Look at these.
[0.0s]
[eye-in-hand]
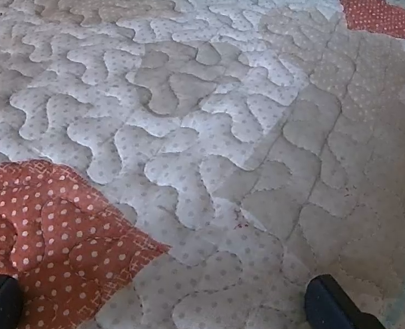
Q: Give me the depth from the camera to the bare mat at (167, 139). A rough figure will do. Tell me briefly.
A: Depth: 14 centimetres.
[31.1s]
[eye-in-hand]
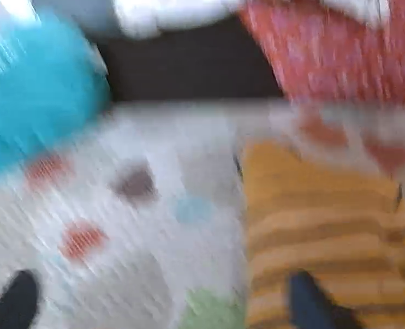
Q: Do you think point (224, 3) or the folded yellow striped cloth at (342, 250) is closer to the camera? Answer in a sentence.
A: Pretty sure it's the folded yellow striped cloth at (342, 250).
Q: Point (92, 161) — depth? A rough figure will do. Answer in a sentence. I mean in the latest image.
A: I'd say 51 centimetres.
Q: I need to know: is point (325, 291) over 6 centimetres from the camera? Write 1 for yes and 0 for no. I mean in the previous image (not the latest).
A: 1
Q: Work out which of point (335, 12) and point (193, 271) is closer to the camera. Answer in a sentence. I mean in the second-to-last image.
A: Pretty sure it's point (193, 271).
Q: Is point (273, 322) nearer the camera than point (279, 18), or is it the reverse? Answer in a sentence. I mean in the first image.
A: Point (273, 322) is nearer.
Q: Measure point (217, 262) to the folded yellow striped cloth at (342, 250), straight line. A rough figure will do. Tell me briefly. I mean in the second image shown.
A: Roughly 14 centimetres in a straight line.
